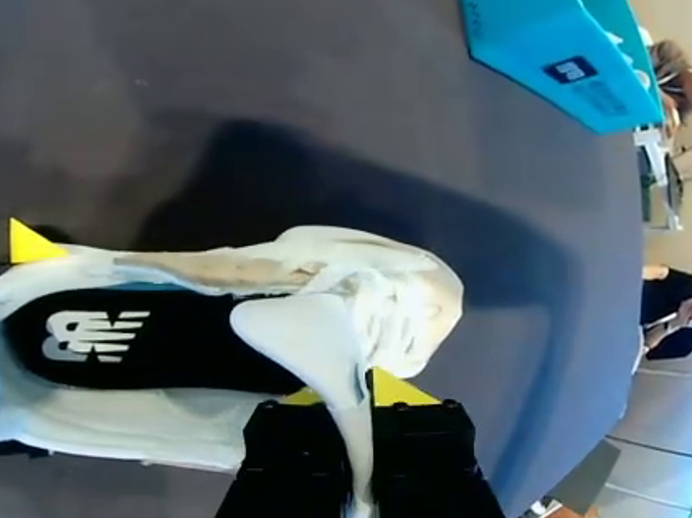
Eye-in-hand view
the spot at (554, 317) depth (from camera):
38.7 centimetres
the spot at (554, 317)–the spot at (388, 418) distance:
39.5 centimetres
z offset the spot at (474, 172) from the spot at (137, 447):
17.5 centimetres
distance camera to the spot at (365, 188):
25.1 centimetres
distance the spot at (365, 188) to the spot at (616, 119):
45.9 centimetres
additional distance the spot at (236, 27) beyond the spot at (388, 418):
11.1 centimetres
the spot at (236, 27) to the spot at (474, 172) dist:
24.2 centimetres
